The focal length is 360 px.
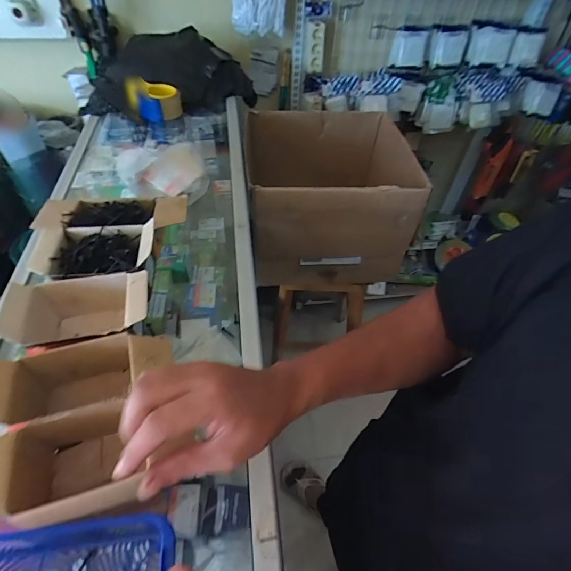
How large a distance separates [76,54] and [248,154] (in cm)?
76.8

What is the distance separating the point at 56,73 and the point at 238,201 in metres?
1.25

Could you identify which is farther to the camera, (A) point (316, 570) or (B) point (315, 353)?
(A) point (316, 570)

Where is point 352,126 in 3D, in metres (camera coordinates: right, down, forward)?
(0.226, -0.534, 1.213)

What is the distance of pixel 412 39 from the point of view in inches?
53.69

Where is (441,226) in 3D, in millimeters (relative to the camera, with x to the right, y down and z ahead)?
(902, -341, 2092)

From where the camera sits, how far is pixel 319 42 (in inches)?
55.51

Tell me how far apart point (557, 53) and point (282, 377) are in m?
1.88

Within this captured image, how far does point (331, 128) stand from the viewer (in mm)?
1195

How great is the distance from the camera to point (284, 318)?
205.1 centimetres

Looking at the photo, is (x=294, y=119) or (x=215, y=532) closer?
(x=215, y=532)

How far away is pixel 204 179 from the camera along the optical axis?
757mm

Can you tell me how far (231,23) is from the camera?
4.472 ft

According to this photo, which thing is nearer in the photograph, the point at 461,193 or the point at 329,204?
the point at 329,204

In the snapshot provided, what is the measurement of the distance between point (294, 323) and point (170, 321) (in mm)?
1393

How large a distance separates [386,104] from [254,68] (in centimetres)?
55.7

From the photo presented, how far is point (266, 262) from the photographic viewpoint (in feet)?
3.28

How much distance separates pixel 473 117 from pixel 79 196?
140.8cm

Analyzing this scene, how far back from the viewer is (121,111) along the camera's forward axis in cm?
101.7

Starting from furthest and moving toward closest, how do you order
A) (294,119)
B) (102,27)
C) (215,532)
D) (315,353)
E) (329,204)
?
(102,27) > (294,119) > (329,204) > (215,532) > (315,353)

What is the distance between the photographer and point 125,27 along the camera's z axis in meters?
1.39

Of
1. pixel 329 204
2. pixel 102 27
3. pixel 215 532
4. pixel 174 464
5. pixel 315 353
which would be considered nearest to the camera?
pixel 174 464

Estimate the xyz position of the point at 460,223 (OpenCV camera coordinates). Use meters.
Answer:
(1.024, -0.360, 2.115)
